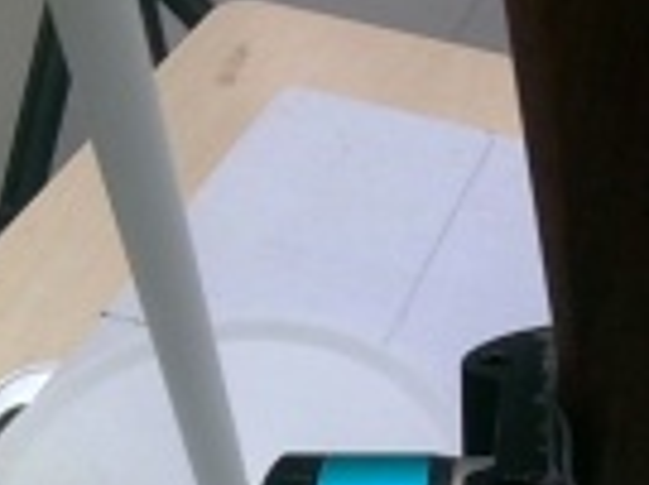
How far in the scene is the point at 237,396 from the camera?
45.7 cm

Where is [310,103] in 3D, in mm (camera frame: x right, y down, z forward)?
(-5, -78, 623)

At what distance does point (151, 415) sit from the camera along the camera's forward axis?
1.489ft

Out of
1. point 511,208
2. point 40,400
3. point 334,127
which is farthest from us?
point 334,127

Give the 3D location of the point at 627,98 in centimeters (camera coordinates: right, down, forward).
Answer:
(2.0, -1.0, 6.8)

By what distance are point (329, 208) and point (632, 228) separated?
0.483 meters

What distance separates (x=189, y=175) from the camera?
1.975 ft

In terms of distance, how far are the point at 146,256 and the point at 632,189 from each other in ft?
0.796

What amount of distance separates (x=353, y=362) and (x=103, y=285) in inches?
6.00

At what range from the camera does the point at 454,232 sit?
1.761 ft

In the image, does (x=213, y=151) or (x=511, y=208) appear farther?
(x=213, y=151)

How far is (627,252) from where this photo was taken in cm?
7.5

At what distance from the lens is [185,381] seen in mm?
345

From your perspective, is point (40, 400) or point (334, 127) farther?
point (334, 127)

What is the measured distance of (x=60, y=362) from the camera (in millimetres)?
518

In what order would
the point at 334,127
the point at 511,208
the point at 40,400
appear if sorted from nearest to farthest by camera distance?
the point at 40,400, the point at 511,208, the point at 334,127

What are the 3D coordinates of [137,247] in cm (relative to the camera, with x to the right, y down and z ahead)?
(-5.0, 0.2, 30.3)

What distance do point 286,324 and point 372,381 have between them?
52 millimetres

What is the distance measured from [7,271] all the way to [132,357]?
123 millimetres

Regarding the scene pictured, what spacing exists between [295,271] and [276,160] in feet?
0.280

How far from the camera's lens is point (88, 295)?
1.797 feet

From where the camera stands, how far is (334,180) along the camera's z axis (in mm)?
573

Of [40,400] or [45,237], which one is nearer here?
[40,400]
